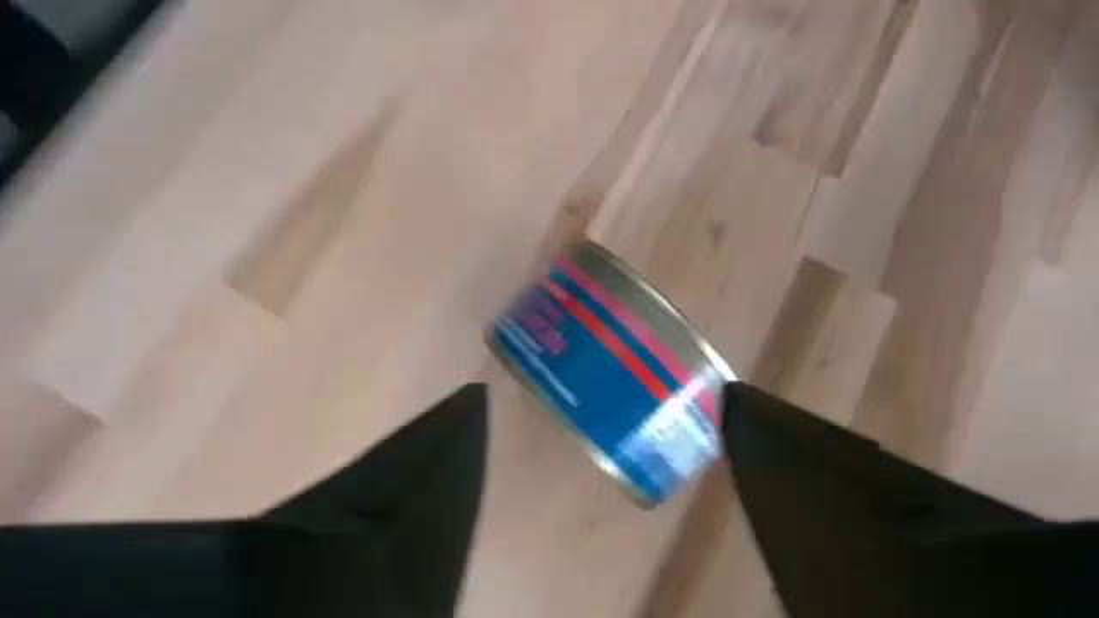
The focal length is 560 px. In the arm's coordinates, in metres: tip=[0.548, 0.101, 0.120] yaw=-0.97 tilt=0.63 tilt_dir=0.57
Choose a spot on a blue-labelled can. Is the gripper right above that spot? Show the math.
Blue-labelled can: pixel (593, 340)
Spot straight below the gripper: (596, 418)
Error right in the image: about 0.000 m
Error up in the image: about 0.021 m
Image right, in the arm's axes = (cos(yaw), sin(yaw)) = (cos(-0.97), sin(-0.97)) = (0.565, -0.825)
Image up, in the arm's axes = (-sin(yaw), cos(yaw)) = (0.825, 0.565)
Move = error right * image right + error up * image up = 0.000 * (0.565, -0.825) + 0.021 * (0.825, 0.565) = (0.017, 0.012) m
New position = tip + move = (0.548, 0.101) + (0.017, 0.012) = (0.565, 0.113) m
Length of the move = sqrt(0.017^2 + 0.012^2) = 0.021 m
Lined up (within 0.02 m)? 0.021 >= 0.02, so no
